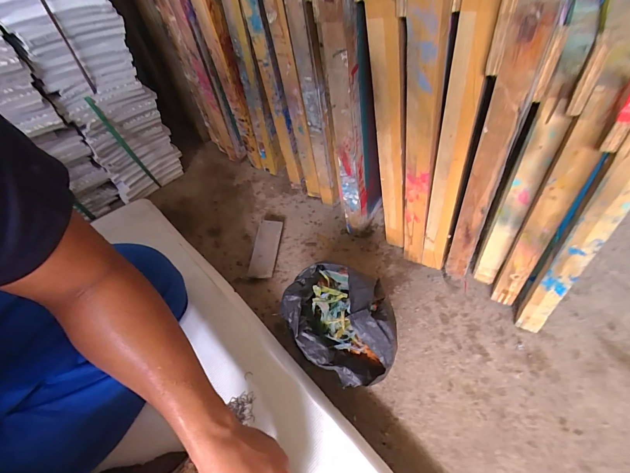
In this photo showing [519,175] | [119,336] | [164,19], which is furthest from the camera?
[164,19]

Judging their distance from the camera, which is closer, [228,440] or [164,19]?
[228,440]

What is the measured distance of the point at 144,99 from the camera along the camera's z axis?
59.8 cm

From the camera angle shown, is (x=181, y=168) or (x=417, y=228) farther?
(x=181, y=168)

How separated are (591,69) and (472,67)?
0.344 ft

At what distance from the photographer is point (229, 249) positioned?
654mm

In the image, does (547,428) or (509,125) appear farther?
(547,428)

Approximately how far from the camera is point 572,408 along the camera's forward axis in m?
0.489

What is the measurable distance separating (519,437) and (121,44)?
0.913 metres

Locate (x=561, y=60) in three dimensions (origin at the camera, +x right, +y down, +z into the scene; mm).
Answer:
(271, -194, 333)

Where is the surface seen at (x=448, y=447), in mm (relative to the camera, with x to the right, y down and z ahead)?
(204, 323, 465)

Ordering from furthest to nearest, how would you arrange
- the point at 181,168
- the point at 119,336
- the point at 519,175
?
the point at 181,168
the point at 519,175
the point at 119,336

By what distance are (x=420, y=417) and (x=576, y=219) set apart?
36.5 centimetres

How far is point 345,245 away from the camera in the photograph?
2.176 feet

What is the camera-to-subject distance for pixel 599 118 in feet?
0.994

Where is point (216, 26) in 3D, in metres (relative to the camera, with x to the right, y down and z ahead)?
(-0.168, -0.357, 0.515)

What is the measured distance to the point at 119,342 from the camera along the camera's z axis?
331 mm

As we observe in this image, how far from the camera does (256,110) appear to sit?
0.622m

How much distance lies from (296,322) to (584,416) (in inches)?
19.16

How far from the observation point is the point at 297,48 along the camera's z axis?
0.460 metres

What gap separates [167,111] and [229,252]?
48.1 centimetres

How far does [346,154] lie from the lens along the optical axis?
50.8 cm

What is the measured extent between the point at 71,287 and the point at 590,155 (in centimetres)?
57.2
